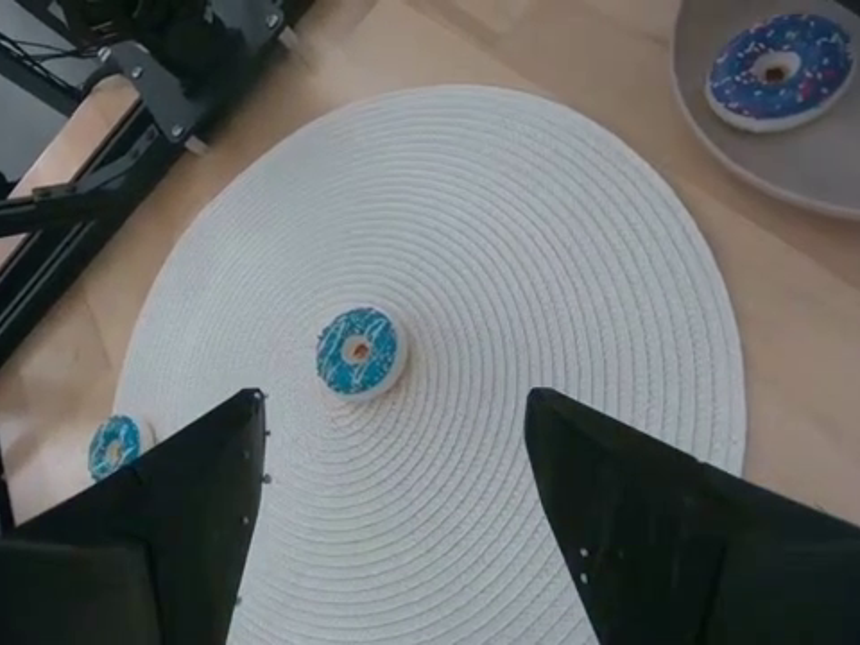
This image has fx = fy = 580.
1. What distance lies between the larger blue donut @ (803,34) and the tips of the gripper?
0.250 metres
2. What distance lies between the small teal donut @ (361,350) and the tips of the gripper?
0.187 metres
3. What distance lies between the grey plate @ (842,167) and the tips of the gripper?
0.226 metres
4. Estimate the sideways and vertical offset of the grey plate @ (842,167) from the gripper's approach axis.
right: 0.179 metres, up: 0.034 metres
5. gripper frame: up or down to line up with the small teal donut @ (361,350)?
down
